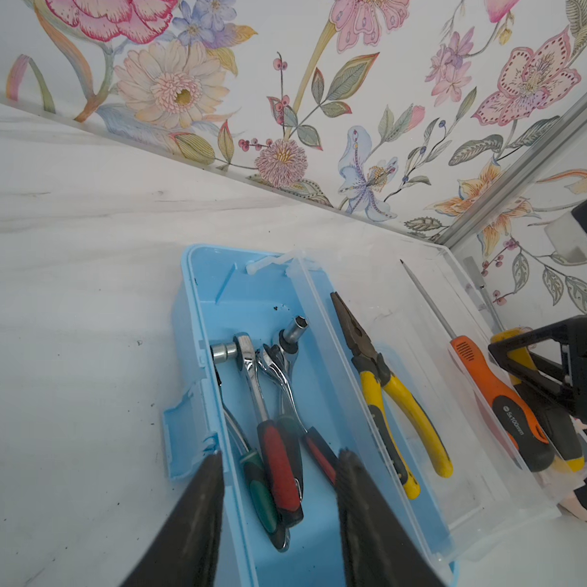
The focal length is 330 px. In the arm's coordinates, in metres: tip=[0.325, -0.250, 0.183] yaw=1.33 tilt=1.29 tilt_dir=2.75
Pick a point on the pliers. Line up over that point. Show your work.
Pliers: at (391, 386)
Spot straight below the gripper: (146, 564)
Offset right in the picture ≈ 0.150 m
Offset up in the picture ≈ 0.107 m
Picture right, in the arm's axes = (cos(yaw), sin(yaw)) = (cos(1.33), sin(1.33)) = (0.238, 0.971)
Picture up, in the arm's axes = (-sin(yaw), cos(yaw)) = (-0.971, 0.238)
Move = offset right * picture right + offset up * picture up = 0.150 * (0.238, 0.971) + 0.107 * (-0.971, 0.238) = (-0.068, 0.171) m
New position = tip + move = (0.325, -0.250) + (-0.068, 0.171) = (0.257, -0.079) m
Distance to move = sqrt((-0.068)^2 + 0.171^2) = 0.184 m
Lined up already (within 0.02 m)? 0.184 >= 0.02, so no
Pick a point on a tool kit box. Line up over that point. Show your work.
Tool kit box: at (194, 314)
Spot straight below the gripper: (146, 564)
Offset right in the picture ≈ -0.016 m (as if seen from straight overhead; perspective puts the point's pixel right of the landing spot)
Offset up in the picture ≈ 0.127 m
Picture right, in the arm's axes = (cos(yaw), sin(yaw)) = (cos(1.33), sin(1.33)) = (0.238, 0.971)
Picture up, in the arm's axes = (-sin(yaw), cos(yaw)) = (-0.971, 0.238)
Move = offset right * picture right + offset up * picture up = -0.016 * (0.238, 0.971) + 0.127 * (-0.971, 0.238) = (-0.127, 0.015) m
New position = tip + move = (0.325, -0.250) + (-0.127, 0.015) = (0.198, -0.235) m
Distance to move = sqrt((-0.127)^2 + 0.015^2) = 0.128 m
Lined up already (within 0.02 m)? 0.128 >= 0.02, so no
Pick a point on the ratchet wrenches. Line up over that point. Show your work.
Ratchet wrenches: at (260, 386)
Spot straight below the gripper: (146, 564)
Offset right in the picture ≈ 0.068 m
Offset up in the picture ≈ 0.127 m
Picture right, in the arm's axes = (cos(yaw), sin(yaw)) = (cos(1.33), sin(1.33)) = (0.238, 0.971)
Picture up, in the arm's axes = (-sin(yaw), cos(yaw)) = (-0.971, 0.238)
Move = offset right * picture right + offset up * picture up = 0.068 * (0.238, 0.971) + 0.127 * (-0.971, 0.238) = (-0.107, 0.096) m
New position = tip + move = (0.325, -0.250) + (-0.107, 0.096) = (0.218, -0.154) m
Distance to move = sqrt((-0.107)^2 + 0.096^2) = 0.144 m
Lined up already (within 0.02 m)? 0.144 >= 0.02, so no
